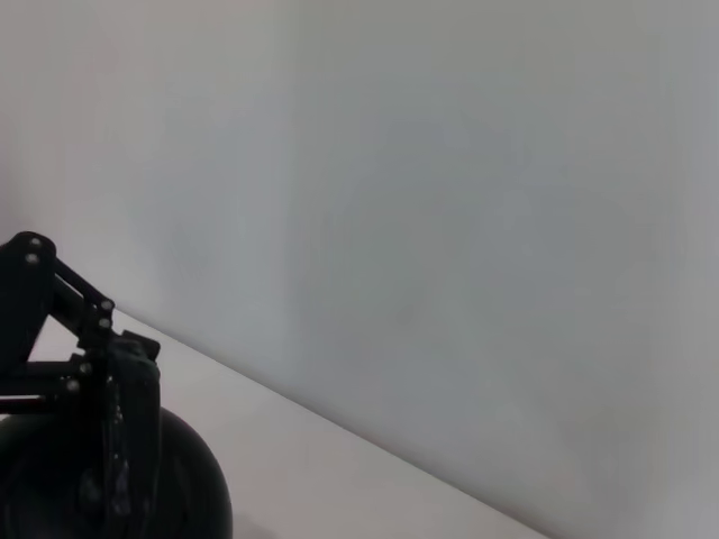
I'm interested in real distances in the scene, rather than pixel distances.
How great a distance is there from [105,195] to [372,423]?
33.3 centimetres

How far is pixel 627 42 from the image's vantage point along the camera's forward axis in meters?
0.30

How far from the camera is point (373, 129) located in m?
0.41

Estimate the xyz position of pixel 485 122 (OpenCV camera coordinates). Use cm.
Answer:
(6.2, -7.7, 35.6)

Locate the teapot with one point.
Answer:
[185, 487]

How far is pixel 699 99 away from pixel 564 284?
11.0cm

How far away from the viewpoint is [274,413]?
513mm

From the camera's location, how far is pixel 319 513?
1.366ft

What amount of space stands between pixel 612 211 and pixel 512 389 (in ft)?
0.41

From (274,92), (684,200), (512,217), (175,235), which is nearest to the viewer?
(684,200)

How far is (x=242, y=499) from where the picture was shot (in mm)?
428

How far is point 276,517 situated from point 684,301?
0.26m

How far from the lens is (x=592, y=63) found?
0.31 metres

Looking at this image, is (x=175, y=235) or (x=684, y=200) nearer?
(x=684, y=200)

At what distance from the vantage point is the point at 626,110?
310mm

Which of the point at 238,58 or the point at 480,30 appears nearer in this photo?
the point at 480,30

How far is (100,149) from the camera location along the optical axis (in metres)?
0.61

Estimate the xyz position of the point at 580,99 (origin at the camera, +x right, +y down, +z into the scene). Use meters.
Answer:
(0.100, -0.081, 0.322)
